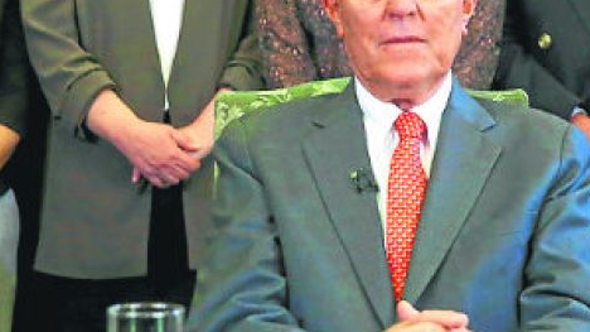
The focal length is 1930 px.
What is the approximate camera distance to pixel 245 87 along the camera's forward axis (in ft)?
13.1

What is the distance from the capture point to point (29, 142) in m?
4.39

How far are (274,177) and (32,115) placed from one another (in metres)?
1.56

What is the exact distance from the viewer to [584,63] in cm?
390

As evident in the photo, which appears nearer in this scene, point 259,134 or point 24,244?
point 259,134

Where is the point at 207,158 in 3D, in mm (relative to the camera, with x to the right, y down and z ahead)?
(-180, -16, 4002)

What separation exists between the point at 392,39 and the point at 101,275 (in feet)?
4.43

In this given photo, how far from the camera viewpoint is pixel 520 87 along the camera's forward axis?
12.7ft

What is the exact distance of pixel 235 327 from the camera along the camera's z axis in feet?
8.97

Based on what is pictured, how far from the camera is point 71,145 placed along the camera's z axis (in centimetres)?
410

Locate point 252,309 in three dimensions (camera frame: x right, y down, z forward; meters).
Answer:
(-0.06, 0.20, 2.75)

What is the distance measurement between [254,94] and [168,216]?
934 millimetres

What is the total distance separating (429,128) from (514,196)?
0.64 ft

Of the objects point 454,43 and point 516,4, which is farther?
point 516,4

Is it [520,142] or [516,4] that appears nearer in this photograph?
[520,142]

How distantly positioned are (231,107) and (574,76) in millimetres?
1001

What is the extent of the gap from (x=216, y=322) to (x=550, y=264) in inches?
19.1

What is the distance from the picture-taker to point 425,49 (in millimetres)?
2918

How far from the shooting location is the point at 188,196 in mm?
4020

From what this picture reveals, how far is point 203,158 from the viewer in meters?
3.99

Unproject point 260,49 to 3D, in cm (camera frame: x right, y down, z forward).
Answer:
(-7, -24, 402)
